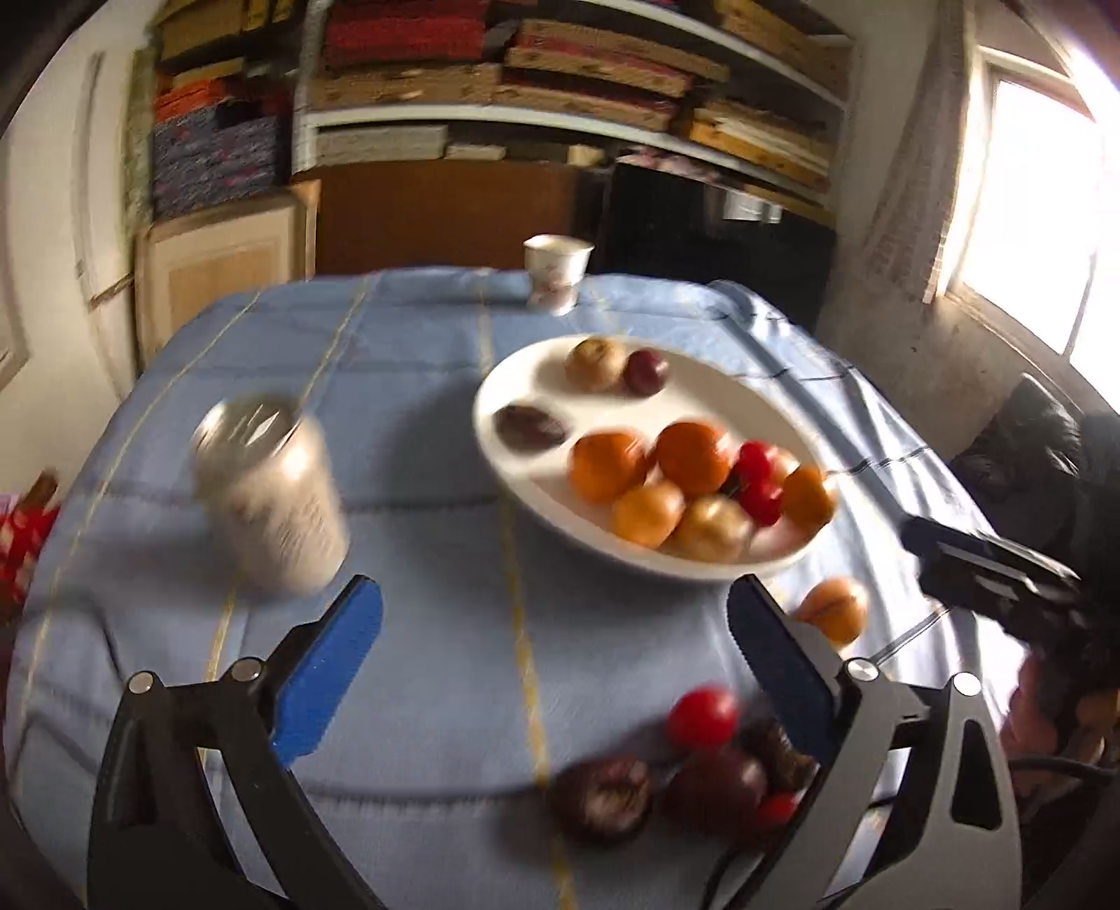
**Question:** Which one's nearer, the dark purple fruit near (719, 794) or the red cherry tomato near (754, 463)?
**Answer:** the dark purple fruit

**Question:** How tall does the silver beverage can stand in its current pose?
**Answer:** 8.8 cm

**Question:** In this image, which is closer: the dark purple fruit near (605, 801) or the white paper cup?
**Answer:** the dark purple fruit

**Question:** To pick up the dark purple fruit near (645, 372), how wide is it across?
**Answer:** 3.7 cm

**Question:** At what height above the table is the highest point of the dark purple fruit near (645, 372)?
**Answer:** 4.0 cm

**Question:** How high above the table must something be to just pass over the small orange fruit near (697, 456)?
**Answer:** 6.6 cm

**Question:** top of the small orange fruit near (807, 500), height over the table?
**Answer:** 6.4 cm

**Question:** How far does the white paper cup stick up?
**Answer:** 7.8 cm

